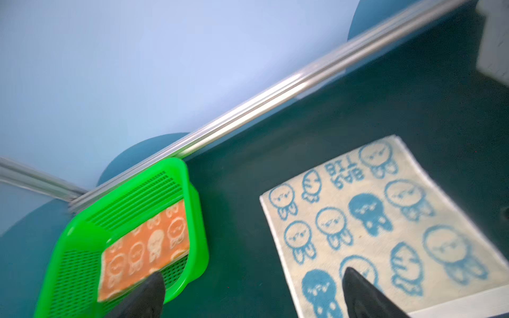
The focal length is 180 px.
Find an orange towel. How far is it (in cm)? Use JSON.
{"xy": [154, 245], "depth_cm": 39.5}
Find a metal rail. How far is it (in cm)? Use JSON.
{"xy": [421, 13], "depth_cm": 32.7}
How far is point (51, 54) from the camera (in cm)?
28.9
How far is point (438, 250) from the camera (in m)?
0.24
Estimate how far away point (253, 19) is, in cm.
32.2
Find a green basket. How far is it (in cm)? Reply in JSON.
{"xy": [161, 186], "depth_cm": 41.7}
